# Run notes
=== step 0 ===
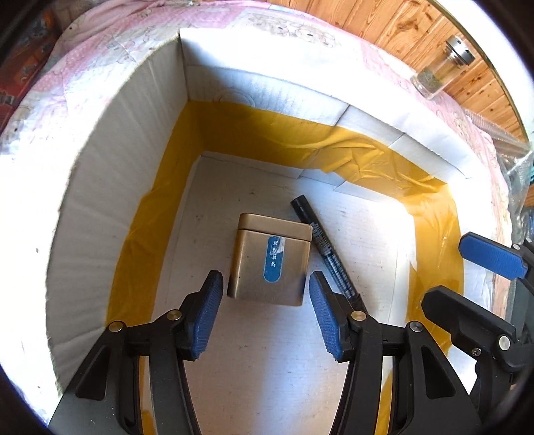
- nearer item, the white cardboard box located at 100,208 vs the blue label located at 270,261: the white cardboard box
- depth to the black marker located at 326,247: 16.9 centimetres
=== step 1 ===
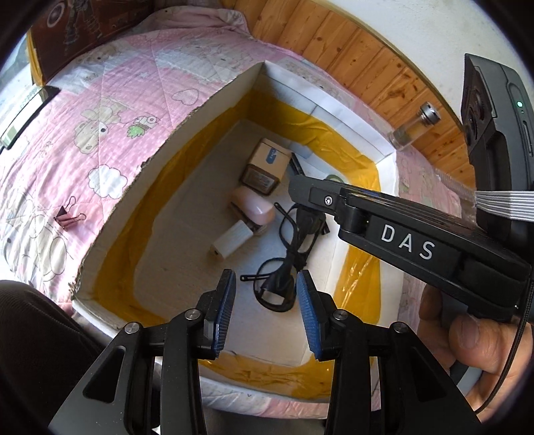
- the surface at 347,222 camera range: 7.2 centimetres
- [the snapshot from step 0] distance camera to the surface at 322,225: 17.8 centimetres
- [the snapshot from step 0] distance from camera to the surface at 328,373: 15.2 centimetres
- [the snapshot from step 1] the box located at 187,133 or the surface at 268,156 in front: the box located at 187,133
